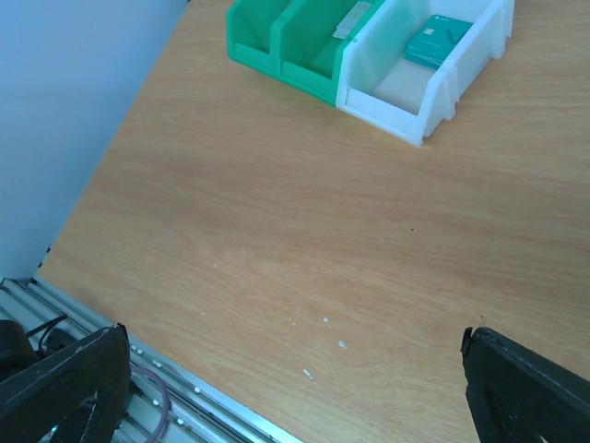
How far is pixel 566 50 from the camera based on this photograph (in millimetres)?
372

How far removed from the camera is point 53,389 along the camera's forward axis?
66mm

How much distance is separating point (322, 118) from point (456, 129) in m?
0.17

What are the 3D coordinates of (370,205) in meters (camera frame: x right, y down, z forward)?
(0.086, -0.015, 0.401)

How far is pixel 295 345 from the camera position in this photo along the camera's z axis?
0.38 metres

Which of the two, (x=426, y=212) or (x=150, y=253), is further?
(x=150, y=253)

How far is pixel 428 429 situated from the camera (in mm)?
300

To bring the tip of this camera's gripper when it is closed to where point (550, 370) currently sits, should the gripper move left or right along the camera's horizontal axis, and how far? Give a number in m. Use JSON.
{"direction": "right", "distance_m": 0.049}

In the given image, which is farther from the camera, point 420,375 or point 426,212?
point 426,212

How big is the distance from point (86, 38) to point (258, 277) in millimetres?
595

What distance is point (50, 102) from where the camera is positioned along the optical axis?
0.65 metres

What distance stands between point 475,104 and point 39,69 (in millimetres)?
699

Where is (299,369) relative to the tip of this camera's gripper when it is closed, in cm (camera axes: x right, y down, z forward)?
(0.6, 11.8, 27.0)

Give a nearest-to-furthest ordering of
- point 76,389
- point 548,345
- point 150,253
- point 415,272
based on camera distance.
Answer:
point 76,389 → point 548,345 → point 415,272 → point 150,253

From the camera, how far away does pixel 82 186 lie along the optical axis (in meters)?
0.73

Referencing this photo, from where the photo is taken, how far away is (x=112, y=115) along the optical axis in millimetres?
747

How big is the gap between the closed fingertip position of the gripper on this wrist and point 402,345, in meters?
0.27

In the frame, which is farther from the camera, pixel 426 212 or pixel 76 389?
pixel 426 212

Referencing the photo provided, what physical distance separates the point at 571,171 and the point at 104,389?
393mm

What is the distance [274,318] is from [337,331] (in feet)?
0.24

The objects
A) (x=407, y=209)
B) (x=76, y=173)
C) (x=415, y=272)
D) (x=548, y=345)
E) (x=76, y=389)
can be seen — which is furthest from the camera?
(x=76, y=173)

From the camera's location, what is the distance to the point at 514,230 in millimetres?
328

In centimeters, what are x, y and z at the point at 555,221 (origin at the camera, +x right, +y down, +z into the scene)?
(23.2, 0.3, 31.7)

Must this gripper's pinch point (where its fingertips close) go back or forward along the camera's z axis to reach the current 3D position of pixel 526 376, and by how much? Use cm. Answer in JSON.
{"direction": "back", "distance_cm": 2.7}

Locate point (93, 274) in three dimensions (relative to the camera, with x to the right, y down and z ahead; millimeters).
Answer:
(-309, 86, 560)

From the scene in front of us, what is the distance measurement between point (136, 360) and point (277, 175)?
29.8 cm

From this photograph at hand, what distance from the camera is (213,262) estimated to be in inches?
18.36
